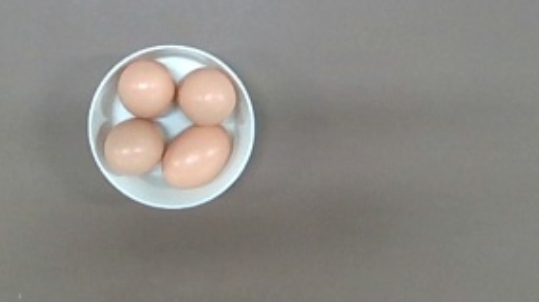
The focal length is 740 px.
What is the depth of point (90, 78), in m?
0.57
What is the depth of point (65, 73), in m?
0.57
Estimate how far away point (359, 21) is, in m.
0.56
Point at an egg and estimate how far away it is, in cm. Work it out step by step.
Pixel: (196, 154)
Edges: (164, 156), (228, 156)
Apparent size = 228 − 164 = 64 px
Real size ≈ 4.7 cm
Distance = focal length × real size / apparent size = 740 × 4.7 / 64 = 54.3 cm
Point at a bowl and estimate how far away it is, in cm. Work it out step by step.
Pixel: (150, 190)
Edges: (90, 127), (253, 127)
Apparent size = 253 − 90 = 163 px
Real size ≈ 12.0 cm
Distance = focal length × real size / apparent size = 740 × 12.0 / 163 = 54.5 cm
